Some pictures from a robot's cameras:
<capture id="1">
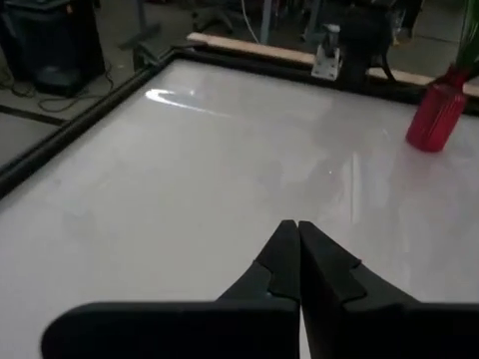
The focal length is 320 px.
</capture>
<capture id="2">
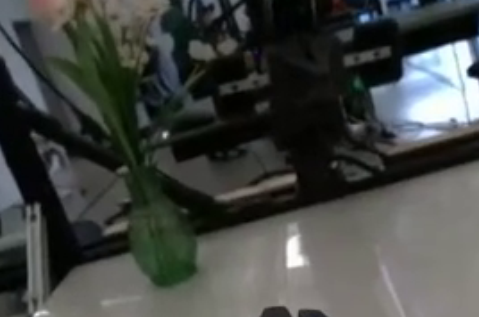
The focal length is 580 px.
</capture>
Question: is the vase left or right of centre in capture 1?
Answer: right

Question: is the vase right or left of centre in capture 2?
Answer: left

